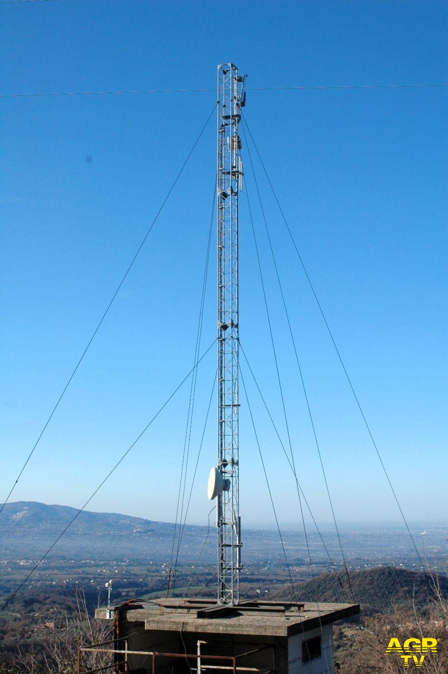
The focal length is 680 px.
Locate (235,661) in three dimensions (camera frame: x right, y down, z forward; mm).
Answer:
(252, 7309, 15227)

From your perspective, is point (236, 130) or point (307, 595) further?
point (307, 595)

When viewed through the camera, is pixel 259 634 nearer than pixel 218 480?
Yes

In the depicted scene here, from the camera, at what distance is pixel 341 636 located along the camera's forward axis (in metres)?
47.4

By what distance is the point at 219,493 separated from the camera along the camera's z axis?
2258cm

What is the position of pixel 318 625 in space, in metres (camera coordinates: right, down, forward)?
(2.52, 7.67, 17.97)

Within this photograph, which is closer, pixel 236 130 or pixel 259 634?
pixel 259 634

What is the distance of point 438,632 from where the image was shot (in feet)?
123

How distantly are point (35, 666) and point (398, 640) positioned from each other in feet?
73.7

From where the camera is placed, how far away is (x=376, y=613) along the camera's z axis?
172 ft

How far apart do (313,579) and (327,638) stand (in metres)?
48.0

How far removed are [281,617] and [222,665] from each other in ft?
7.32

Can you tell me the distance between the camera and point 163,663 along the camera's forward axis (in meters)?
19.6

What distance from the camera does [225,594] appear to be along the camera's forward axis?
73.2 feet

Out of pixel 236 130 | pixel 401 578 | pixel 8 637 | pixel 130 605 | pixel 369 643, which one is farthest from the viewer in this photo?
pixel 401 578

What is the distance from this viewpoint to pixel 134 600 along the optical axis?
19.9 m

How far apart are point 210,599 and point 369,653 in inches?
793

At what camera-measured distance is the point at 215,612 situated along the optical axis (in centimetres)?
1792

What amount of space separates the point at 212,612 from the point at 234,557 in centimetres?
473

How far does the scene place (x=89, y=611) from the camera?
7988 cm

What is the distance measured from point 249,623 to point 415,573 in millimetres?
63719

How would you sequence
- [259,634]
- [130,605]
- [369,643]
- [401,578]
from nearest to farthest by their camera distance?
[259,634] → [130,605] → [369,643] → [401,578]

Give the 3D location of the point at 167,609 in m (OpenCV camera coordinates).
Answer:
(-1.63, 7.76, 19.31)
